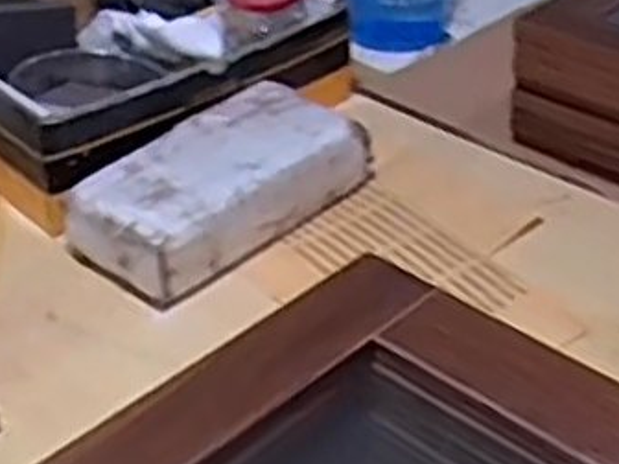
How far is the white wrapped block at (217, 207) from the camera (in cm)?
87.2
